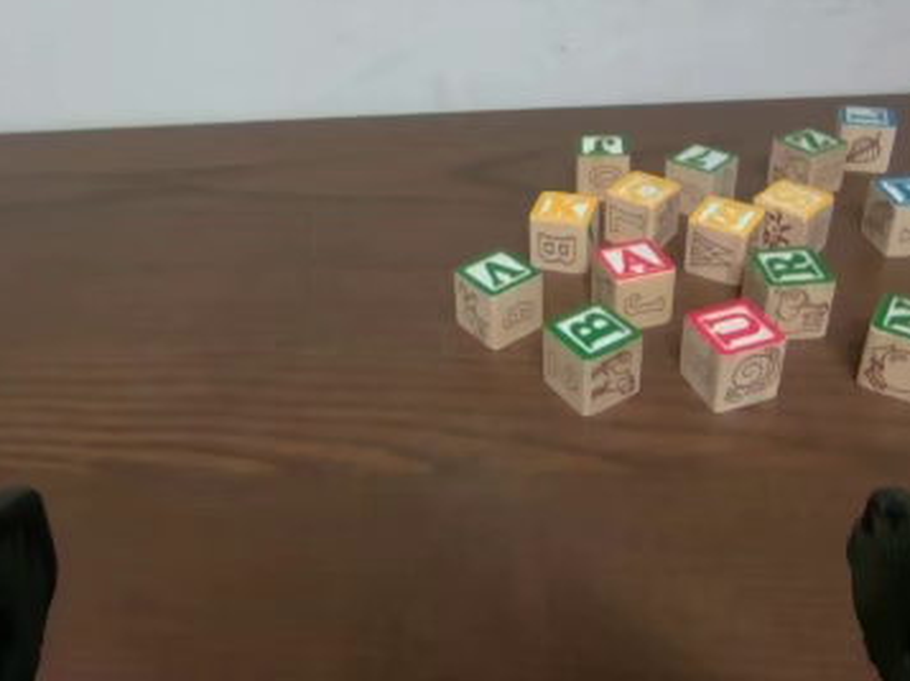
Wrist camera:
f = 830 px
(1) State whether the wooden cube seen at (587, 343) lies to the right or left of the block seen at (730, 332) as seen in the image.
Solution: Left.
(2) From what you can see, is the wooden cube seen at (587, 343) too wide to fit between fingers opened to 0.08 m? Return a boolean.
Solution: False
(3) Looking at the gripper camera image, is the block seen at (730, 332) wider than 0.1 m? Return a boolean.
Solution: False
